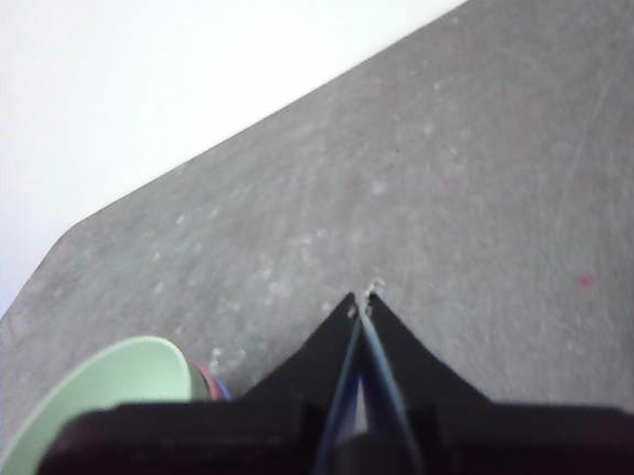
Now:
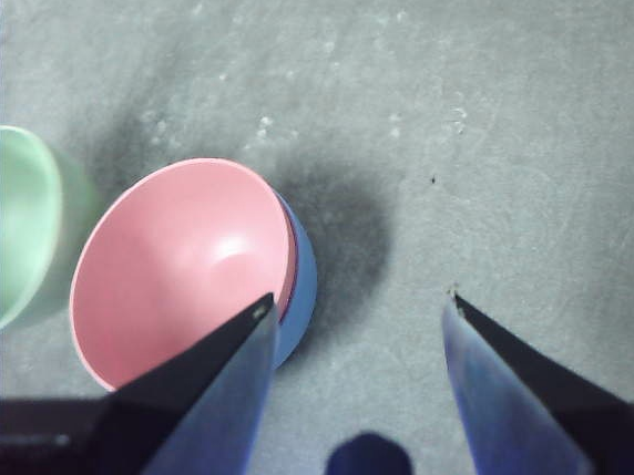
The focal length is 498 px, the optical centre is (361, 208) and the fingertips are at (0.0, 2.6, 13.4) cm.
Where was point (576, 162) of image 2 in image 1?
[479, 284]
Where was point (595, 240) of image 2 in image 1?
[516, 341]
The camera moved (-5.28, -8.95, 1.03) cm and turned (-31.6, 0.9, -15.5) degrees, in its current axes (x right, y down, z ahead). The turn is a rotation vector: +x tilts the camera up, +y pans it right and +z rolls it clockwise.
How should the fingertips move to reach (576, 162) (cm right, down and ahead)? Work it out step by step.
Same point in image 1: (479, 284)
Lens distortion: small
With the camera's turn undone = (479, 284) rotated by (31.6, -0.9, 15.5) degrees = (490, 32)
Parallax in y = 32 - 162 = -130 px
Pixels from centre = 32 - 208 = -176 px
Depth = (focal length * move down - pixels from centre * move ahead) / parallax = (498 * (-8.95) - (-176) * 1.03) / (-130) = (-4457.1 - (-181.28)) / (-130) = -4275.82 / (-130) = 32.9 cm
Right of the camera = (x - centre x) * depth / focal length = (576 - 361) * 32.9 / 498 = 14.2 cm
Down from the camera = (y - centre y) * depth / focal length = (162 - 208) * 32.9 / 498 = -3.0 cm
From the fingertips = (right, down, depth) - fingertips = (14.2, -3.0, 32.9) - (0.0, 2.6, 13.4) = (14.2, -5.6, 19.5) cm
If I closed now, would that point be between the fingertips? no
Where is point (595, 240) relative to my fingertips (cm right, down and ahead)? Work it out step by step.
Same point in image 1: (516, 341)
Lens distortion: small
With the camera's turn undone = (516, 341) rotated by (31.6, -0.9, 15.5) degrees = (502, 99)
Parallax in y = 99 - 240 = -141 px
Pixels from centre = 99 - 208 = -109 px
Depth = (focal length * move down - pixels from centre * move ahead) / parallax = (498 * (-8.95) - (-109) * 1.03) / (-141) = (-4457.1 - (-112.27)) / (-141) = -4344.83 / (-141) = 30.8 cm
Right of the camera = (x - centre x) * depth / focal length = (595 - 361) * 30.8 / 498 = 14.5 cm
Down from the camera = (y - centre y) * depth / focal length = (240 - 208) * 30.8 / 498 = 2.0 cm
From the fingertips = (right, down, depth) - fingertips = (14.5, 2.0, 30.8) - (0.0, 2.6, 13.4) = (14.5, -0.6, 17.4) cm
If I closed now, would that point be between the fingertips? no
